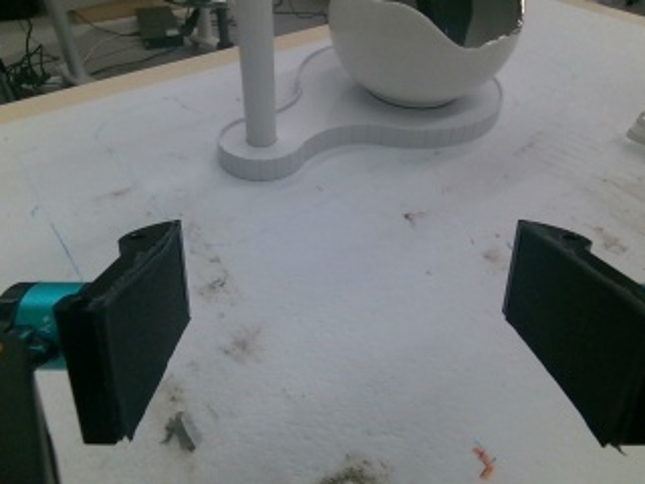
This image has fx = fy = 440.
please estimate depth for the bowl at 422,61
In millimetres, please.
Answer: about 276 millimetres
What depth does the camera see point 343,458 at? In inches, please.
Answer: about 6.3 inches
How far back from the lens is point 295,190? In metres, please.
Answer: about 0.272 metres
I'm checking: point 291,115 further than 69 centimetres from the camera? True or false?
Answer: false
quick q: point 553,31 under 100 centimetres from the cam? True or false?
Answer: true
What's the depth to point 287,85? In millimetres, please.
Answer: about 351 millimetres
